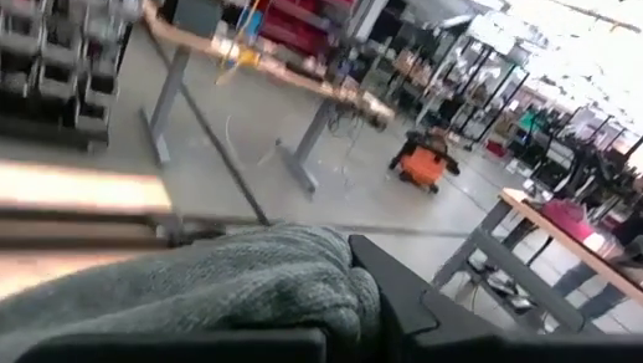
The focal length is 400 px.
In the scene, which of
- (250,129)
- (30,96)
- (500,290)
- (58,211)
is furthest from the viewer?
(250,129)

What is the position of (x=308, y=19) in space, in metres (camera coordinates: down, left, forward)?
(-1.926, 0.162, 4.730)

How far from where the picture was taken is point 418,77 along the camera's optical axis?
19.141 ft

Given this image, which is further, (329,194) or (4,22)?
(329,194)

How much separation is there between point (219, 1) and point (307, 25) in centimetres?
292.2

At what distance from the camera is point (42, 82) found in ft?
5.829

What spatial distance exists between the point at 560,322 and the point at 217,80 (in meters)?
3.430

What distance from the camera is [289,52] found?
8.874 ft

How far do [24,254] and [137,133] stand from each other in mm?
2195

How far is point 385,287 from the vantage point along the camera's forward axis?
0.073m

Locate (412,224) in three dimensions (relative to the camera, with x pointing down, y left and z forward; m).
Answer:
(0.365, -0.770, 3.450)

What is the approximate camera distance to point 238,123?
11.186 ft

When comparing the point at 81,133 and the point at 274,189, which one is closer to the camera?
the point at 81,133

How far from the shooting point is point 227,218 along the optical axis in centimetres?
223.9

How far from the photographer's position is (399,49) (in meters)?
5.682

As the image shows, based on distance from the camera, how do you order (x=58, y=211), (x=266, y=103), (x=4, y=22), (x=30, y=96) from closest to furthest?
(x=58, y=211) < (x=4, y=22) < (x=30, y=96) < (x=266, y=103)

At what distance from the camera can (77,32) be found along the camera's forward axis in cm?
174.3

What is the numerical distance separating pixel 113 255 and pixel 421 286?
0.574 m

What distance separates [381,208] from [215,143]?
1.469 metres

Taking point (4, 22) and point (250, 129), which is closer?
point (4, 22)

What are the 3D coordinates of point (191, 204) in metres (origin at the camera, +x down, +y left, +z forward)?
(0.127, 0.722, 2.173)

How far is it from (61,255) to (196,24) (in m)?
1.766

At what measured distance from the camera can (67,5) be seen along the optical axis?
5.472 ft
